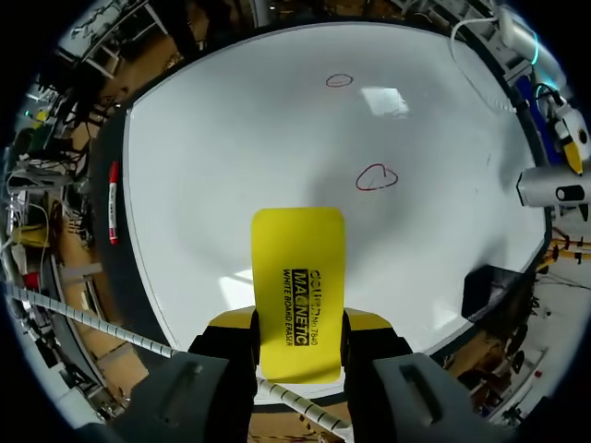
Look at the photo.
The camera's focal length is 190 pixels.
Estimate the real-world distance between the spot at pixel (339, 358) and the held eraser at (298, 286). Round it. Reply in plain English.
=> distance from the spot at pixel (339, 358) to the held eraser at (298, 286) is roughly 5 centimetres
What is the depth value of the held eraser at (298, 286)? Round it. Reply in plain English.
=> In this image, the depth of the held eraser at (298, 286) is roughly 9 centimetres.
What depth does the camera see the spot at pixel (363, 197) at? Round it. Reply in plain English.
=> The z-distance from the camera to the spot at pixel (363, 197) is 21 centimetres.
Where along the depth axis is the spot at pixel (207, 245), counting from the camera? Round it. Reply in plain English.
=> The range from the camera to the spot at pixel (207, 245) is 21 centimetres.
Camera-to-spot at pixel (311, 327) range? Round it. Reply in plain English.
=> The z-distance from the camera to the spot at pixel (311, 327) is 9 centimetres.
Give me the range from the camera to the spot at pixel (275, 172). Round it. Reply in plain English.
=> The z-distance from the camera to the spot at pixel (275, 172) is 21 centimetres.
